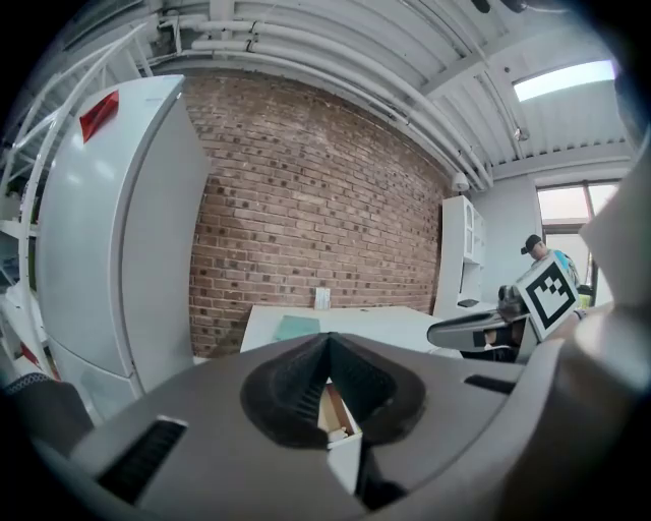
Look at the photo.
1. depth of the spot at pixel (369, 303)
(in mm) No need to be exact. Digits only.
1156
2. What's the spatial distance between the spot at pixel (201, 258) and the spot at pixel (369, 303)? (in mm) No need to be exact. Digits only.
1170
3. How far back from the lens is the spot at pixel (297, 217)? (in mm) No need to be exact. Digits only.
913
4. Depth order question: does the spot at pixel (439, 195) come after the spot at pixel (310, 230) going away from the camera?
Yes
5. Straight-line distance, the spot at pixel (310, 230) to the spot at pixel (297, 217)? (in mm) No need to be exact. Digits only.
116
6. the camera and the spot at pixel (194, 324) less than 1100 millimetres apart?
Yes
7. I'd like the distance from the camera to the spot at pixel (201, 258). (in mm) No need to be exact. Digits only.
712
8. Need depth of the spot at pixel (269, 302) from the camera. (in mm) No need to be exact. Digits only.
868
